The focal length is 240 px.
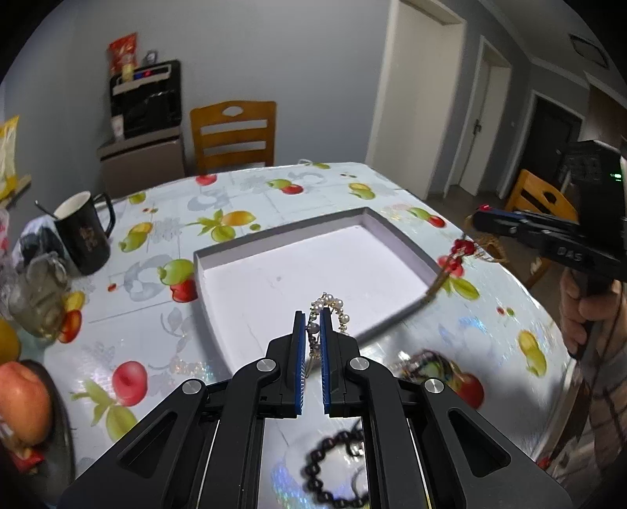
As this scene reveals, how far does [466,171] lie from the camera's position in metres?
2.834

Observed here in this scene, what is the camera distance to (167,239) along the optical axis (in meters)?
0.358

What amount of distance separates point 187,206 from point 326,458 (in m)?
0.479

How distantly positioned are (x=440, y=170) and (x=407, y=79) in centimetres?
107.4

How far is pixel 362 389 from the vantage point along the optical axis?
7.0 centimetres

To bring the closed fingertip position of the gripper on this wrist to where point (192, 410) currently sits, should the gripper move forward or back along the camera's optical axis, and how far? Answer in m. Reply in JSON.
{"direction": "back", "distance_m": 0.079}

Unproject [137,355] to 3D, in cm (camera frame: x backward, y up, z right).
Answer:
(-20.5, -11.0, -20.2)

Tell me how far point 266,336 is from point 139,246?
28.4 centimetres

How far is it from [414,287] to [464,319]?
0.301 ft

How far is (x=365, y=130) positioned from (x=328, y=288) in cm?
162.7

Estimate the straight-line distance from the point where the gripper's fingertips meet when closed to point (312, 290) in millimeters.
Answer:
177

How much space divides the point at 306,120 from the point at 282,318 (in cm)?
142.4

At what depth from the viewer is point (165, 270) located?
1.007ft

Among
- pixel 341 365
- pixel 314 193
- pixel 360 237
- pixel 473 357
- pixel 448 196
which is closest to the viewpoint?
pixel 341 365

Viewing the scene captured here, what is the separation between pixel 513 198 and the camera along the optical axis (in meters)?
0.909

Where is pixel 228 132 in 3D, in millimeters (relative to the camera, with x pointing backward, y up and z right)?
(-981, 601, -407)

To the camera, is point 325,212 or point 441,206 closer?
point 325,212

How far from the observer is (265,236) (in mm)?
339

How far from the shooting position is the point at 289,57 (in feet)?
3.323

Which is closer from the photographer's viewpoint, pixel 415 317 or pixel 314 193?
pixel 415 317

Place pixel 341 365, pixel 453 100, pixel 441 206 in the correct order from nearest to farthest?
1. pixel 341 365
2. pixel 453 100
3. pixel 441 206

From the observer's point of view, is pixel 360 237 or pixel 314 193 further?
pixel 314 193

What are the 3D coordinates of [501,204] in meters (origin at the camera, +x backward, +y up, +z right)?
(-2.833, 0.844, 2.893)

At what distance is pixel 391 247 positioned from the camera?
15.02 inches

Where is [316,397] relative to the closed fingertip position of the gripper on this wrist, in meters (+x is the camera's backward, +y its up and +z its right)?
(-0.077, -0.099, 0.003)

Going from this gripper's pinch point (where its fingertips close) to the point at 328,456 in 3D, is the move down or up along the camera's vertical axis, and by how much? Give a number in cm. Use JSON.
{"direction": "down", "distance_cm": 14.1}

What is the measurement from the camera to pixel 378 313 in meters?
0.289
